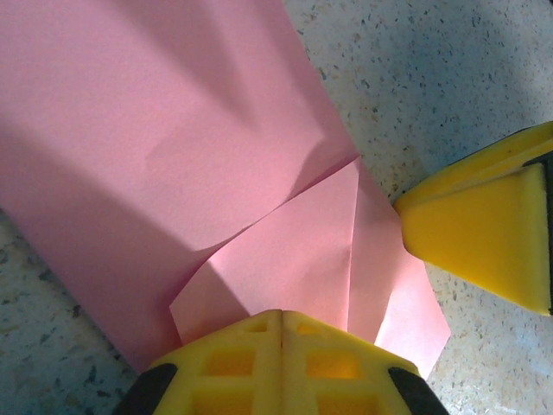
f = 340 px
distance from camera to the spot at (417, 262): 5.2 inches.
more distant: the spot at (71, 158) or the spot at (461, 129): The spot at (461, 129).
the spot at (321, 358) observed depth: 2.8 inches.
